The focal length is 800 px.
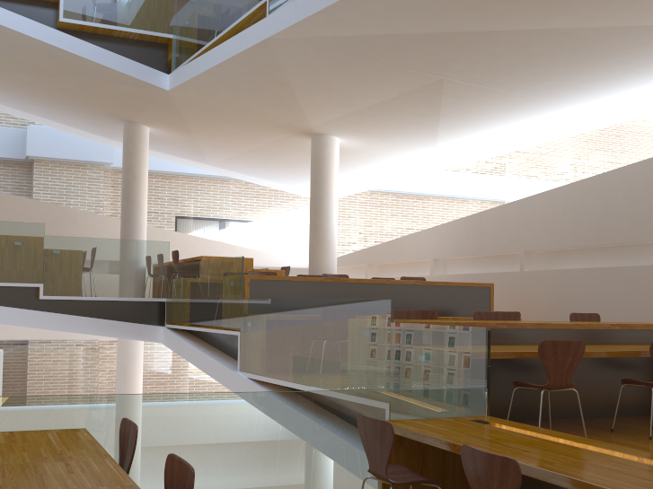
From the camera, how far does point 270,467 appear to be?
4.41 metres

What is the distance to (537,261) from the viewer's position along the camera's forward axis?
414 inches

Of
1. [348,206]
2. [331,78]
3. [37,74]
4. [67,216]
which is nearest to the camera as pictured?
[331,78]

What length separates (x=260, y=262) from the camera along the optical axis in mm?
15942

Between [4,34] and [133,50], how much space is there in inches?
64.7

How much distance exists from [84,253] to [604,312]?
6406 mm

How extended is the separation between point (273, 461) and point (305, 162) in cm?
1004

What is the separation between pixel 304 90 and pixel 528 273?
145 inches

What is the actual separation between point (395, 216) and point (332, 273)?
2.36 m

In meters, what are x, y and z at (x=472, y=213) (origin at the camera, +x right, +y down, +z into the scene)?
(2.14, -0.46, 11.73)

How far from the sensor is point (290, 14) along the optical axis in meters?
7.55

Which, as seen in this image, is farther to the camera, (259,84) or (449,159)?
(449,159)

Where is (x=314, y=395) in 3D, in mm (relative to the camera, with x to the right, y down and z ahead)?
(-67, 864, 4527)

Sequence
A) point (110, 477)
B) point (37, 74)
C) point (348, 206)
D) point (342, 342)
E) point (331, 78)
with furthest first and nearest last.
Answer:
point (348, 206)
point (37, 74)
point (331, 78)
point (342, 342)
point (110, 477)

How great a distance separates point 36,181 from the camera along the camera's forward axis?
14.5m

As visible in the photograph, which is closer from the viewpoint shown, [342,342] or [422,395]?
[422,395]

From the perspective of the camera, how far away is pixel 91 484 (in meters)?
2.81

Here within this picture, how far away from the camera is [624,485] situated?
301 cm

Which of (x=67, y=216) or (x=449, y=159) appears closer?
(x=449, y=159)

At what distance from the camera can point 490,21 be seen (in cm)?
710

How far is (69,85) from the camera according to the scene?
11821mm

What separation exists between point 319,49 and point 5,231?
4615 millimetres

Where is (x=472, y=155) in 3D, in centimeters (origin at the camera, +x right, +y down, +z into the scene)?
(215, -130, 1181)
